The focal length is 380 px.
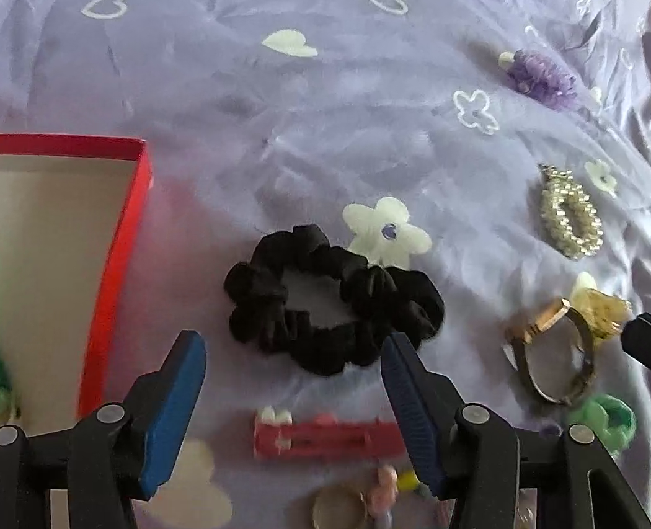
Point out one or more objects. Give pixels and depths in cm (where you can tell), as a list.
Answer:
- pink hair clip (327, 437): 13.6 cm
- ring (336, 511)
- red box (113, 269): 13.2 cm
- purple bed sheet (249, 53): 21.4 cm
- black scrunchie (333, 307): 16.0 cm

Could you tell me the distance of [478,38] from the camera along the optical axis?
1.035ft

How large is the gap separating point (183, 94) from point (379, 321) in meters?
0.164

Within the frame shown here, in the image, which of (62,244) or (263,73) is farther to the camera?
(263,73)

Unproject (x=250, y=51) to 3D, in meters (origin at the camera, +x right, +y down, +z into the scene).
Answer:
(-0.046, -0.137, 0.215)

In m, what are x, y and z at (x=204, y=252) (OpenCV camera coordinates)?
(-0.054, -0.005, 0.166)

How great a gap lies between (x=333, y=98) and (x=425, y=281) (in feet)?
0.407

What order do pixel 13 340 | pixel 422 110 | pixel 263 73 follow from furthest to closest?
pixel 422 110 > pixel 263 73 > pixel 13 340

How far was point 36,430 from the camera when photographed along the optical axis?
11.2cm

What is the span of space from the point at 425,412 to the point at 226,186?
14.3 cm

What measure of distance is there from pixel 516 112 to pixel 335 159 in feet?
0.598

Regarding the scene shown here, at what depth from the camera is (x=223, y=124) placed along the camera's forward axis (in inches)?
7.62

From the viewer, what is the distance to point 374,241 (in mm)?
182

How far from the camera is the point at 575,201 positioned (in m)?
0.235

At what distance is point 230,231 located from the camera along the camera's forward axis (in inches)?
6.80

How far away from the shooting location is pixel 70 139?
0.150 metres

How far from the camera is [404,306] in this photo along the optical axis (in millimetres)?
156

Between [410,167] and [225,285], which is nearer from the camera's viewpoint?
[225,285]
